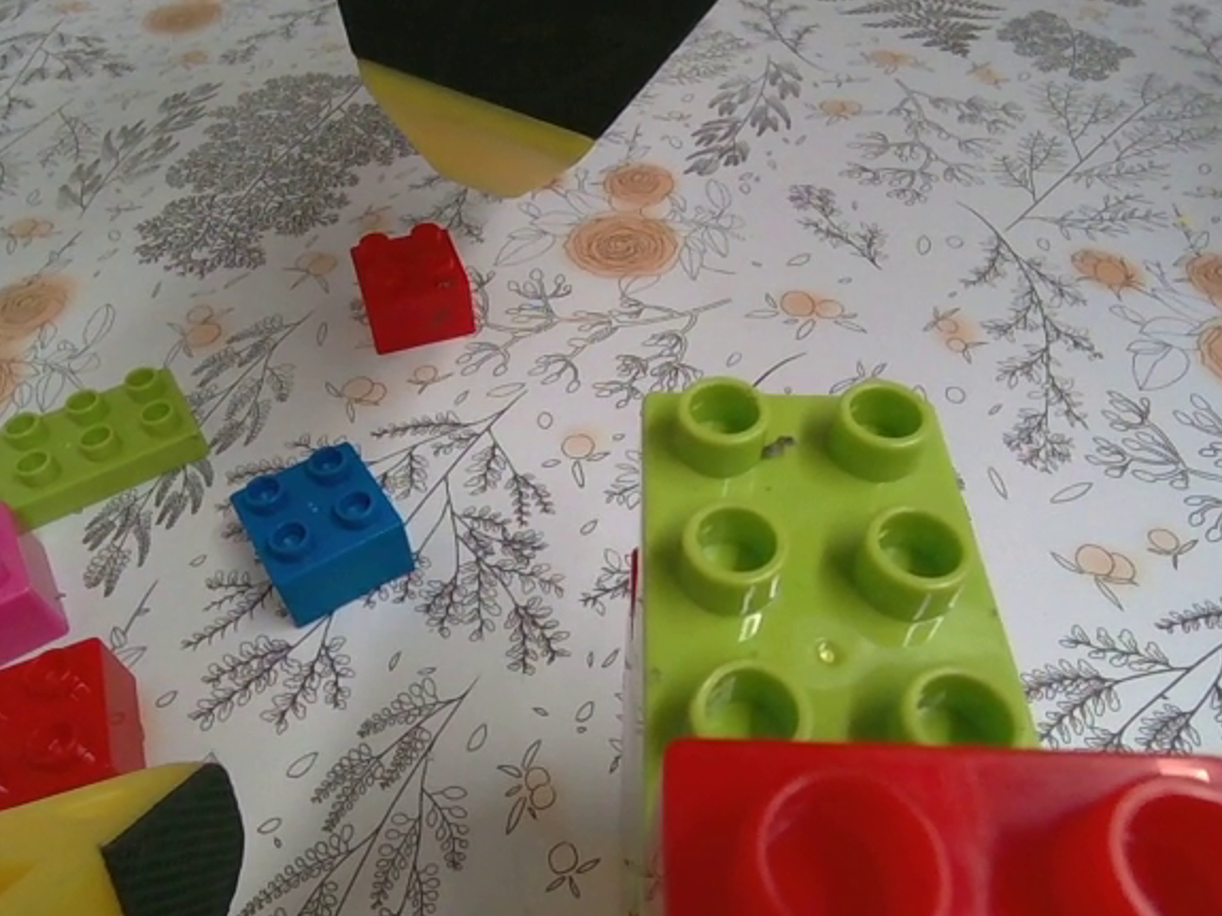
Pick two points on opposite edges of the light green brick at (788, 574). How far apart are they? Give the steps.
Real span ≈ 2.9 cm
Opposite edges: (643, 596), (976, 546)
Span in the image = √((976 − 643)² + (596 − 546)²) = 337 px
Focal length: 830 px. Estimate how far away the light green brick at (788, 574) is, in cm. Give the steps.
Depth = focal length × real span / span in the image = 830 × 2.9 / 337 = 7.1 cm
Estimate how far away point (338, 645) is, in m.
0.191
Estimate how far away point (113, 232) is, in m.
0.302
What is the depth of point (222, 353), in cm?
25.7
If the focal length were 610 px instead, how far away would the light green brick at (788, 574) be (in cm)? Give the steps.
Depth = focal length × real span / span in the image = 610 × 2.9 / 337 = 5.2 cm
